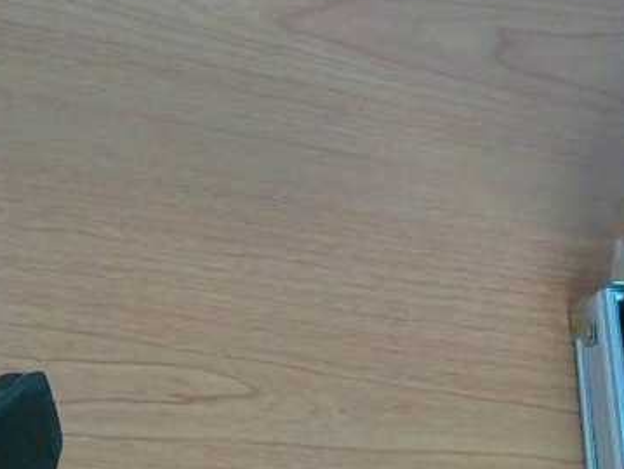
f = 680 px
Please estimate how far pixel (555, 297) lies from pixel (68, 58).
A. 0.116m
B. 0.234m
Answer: B.
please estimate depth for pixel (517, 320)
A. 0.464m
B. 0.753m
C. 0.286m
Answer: C.
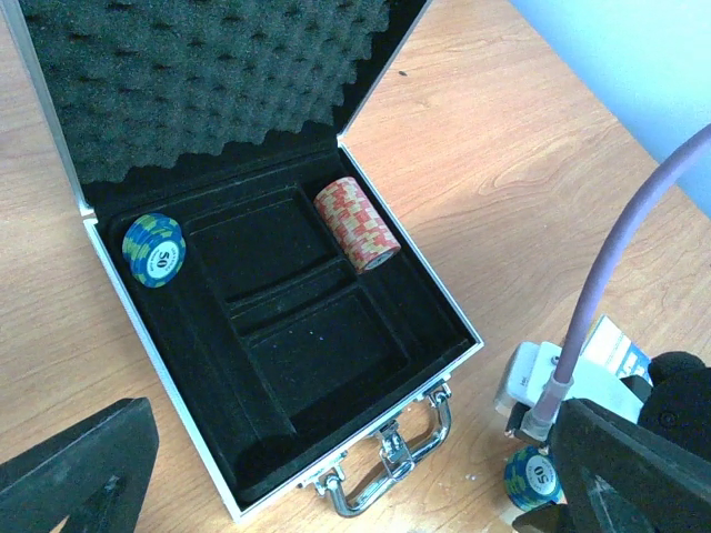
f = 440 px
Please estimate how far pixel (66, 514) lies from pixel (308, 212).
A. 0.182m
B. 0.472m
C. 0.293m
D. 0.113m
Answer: C.
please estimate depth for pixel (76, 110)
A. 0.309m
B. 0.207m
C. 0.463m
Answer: B.
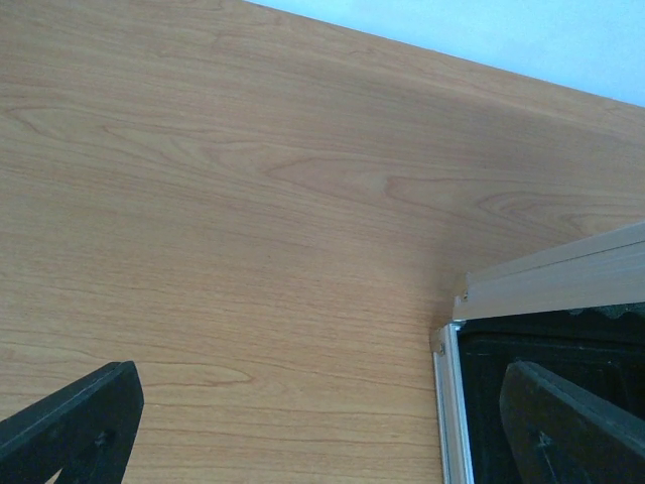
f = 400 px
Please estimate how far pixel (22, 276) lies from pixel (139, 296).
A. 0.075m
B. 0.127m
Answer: A.
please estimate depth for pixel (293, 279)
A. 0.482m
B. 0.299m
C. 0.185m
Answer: B.
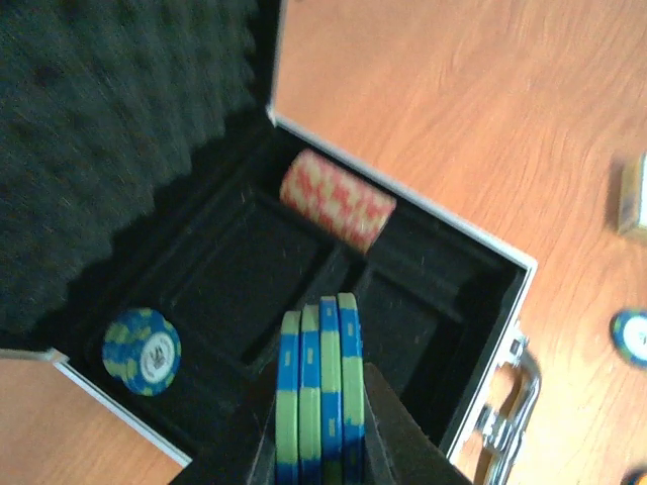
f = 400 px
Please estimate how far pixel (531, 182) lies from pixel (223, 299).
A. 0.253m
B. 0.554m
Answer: A.
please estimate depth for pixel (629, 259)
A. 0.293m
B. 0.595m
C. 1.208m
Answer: A.
